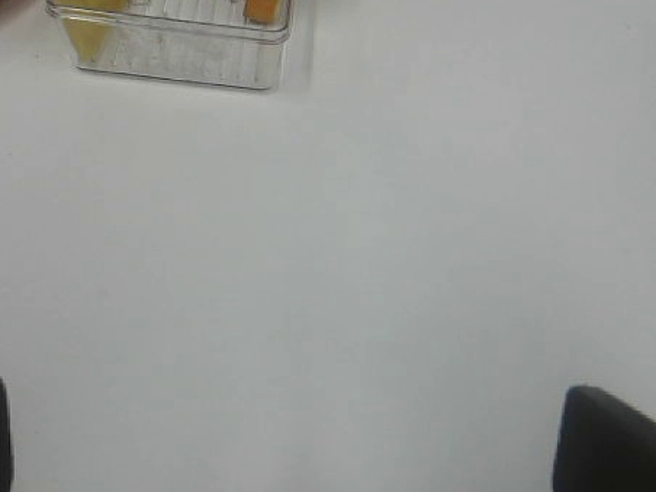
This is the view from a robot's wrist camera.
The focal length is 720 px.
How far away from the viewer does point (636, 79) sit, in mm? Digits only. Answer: 469
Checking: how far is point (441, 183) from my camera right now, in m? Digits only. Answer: 0.408
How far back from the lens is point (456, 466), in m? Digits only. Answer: 0.328
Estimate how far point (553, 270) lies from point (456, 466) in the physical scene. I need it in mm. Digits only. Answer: 121
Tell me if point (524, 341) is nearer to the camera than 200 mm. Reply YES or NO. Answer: NO.
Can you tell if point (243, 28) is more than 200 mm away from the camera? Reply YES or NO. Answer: YES.
